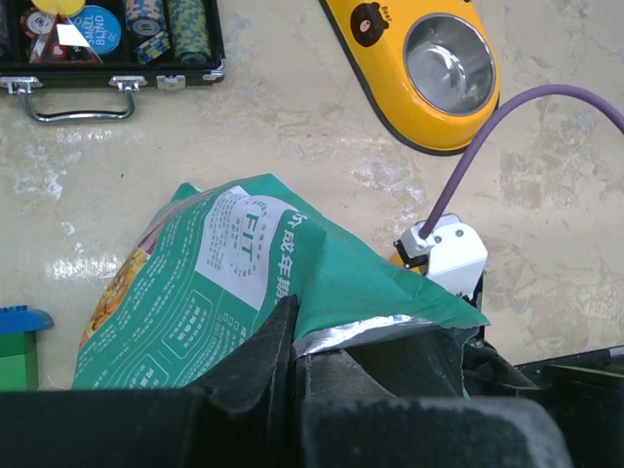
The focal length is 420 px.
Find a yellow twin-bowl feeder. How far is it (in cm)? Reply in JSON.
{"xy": [414, 43], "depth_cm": 54.4}
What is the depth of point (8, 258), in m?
0.403
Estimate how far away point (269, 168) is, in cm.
49.3
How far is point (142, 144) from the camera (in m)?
0.453
